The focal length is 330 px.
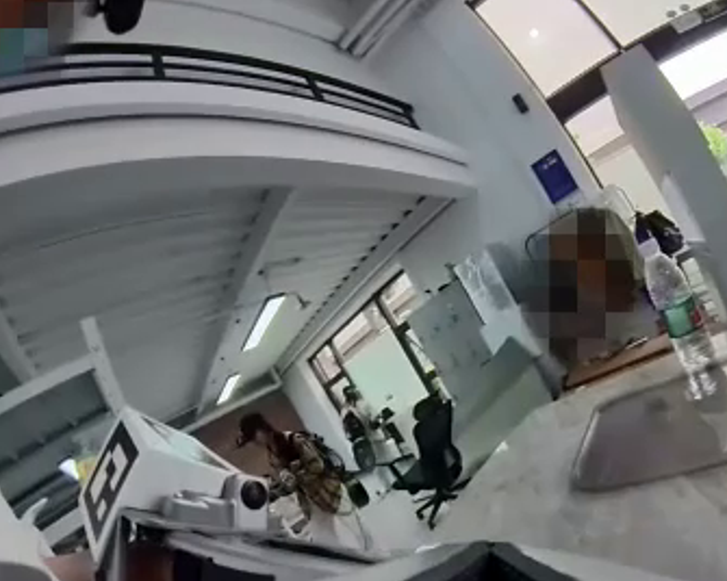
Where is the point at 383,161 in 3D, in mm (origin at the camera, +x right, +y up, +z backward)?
(113, 1000, -2636)

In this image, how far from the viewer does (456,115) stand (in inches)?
142.29

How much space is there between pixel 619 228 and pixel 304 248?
3075mm

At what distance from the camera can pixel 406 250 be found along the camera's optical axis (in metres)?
4.318

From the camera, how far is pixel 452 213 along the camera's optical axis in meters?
3.781

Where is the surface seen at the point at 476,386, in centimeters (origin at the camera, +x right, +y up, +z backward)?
(114.3, -99.0, -317.7)

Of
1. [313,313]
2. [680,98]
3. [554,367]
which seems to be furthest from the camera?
[313,313]

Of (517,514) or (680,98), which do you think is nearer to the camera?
(517,514)

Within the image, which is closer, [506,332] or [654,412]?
[654,412]

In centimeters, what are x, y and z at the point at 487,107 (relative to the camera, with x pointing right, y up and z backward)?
(116.9, 205.0, -334.0)

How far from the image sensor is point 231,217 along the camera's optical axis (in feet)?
8.899

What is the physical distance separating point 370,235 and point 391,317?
4.517ft

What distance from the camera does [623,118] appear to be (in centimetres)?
161.7

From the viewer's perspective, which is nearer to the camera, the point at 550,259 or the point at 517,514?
the point at 517,514

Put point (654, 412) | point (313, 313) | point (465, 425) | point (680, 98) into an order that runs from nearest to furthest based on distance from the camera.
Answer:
point (654, 412), point (680, 98), point (465, 425), point (313, 313)

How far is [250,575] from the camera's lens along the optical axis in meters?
0.099

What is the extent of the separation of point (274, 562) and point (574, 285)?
3025 millimetres

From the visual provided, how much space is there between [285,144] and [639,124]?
6.426 feet

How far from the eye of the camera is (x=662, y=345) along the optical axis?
1.663 m

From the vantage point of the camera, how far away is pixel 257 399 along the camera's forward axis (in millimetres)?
6133

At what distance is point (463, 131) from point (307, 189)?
1.902m

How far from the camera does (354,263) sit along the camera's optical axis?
15.750 feet

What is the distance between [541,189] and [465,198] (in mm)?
881
